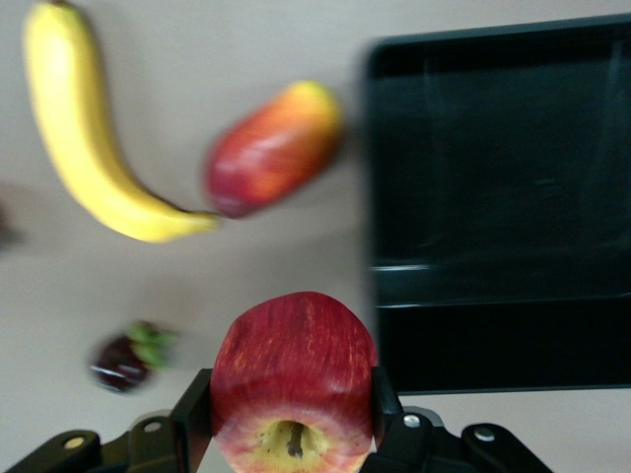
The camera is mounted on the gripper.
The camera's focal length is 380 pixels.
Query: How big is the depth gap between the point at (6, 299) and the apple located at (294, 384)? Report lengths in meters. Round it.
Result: roughly 0.26 metres
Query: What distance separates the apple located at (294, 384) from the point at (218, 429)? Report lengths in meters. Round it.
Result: roughly 0.03 metres
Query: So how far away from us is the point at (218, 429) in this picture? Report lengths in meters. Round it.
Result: roughly 0.14 metres
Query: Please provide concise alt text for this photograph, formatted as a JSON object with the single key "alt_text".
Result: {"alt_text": "View from above of a gripper and several pieces of fruit on a pale surface beside an empty dark tray."}
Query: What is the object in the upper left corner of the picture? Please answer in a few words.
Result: A yellow banana
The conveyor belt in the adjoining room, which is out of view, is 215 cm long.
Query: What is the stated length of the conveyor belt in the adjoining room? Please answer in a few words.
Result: 215 cm
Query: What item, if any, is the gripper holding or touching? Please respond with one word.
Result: Apple
